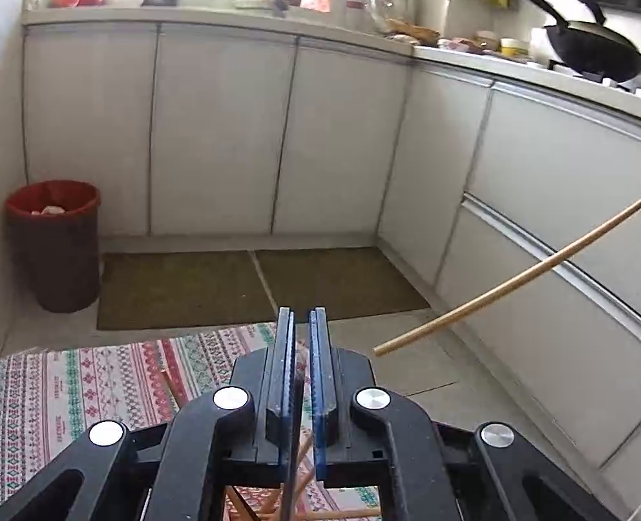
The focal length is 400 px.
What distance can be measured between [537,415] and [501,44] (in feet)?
4.33

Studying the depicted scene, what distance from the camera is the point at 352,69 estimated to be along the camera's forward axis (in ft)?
3.72

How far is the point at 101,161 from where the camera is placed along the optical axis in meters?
1.01

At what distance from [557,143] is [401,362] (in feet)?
2.19

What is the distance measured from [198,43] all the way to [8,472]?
3.484 feet

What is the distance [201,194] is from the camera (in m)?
1.19

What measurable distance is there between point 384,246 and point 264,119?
0.66 metres

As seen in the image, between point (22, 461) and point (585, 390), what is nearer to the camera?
point (22, 461)

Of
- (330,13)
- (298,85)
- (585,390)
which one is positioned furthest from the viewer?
(330,13)

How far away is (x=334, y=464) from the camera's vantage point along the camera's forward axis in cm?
6.8

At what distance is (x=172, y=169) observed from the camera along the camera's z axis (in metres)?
1.11

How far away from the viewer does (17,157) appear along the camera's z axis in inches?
33.38

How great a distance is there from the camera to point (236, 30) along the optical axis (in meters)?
0.96

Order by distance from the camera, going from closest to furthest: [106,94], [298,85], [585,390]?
[585,390] < [106,94] < [298,85]

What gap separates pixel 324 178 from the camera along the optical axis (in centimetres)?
130.9

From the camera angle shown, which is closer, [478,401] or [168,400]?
[168,400]

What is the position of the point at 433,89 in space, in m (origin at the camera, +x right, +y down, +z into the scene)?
(0.353, -0.516, 1.105)

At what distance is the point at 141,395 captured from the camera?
1.573 ft

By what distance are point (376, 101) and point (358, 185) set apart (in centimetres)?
30.0

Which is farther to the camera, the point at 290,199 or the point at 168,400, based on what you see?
the point at 290,199

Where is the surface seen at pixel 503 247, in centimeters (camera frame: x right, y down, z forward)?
(45.6, -2.4, 91.8)

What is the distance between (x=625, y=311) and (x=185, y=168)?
3.899 ft

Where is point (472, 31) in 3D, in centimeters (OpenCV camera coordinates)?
(66.5, -95.9, 140.7)
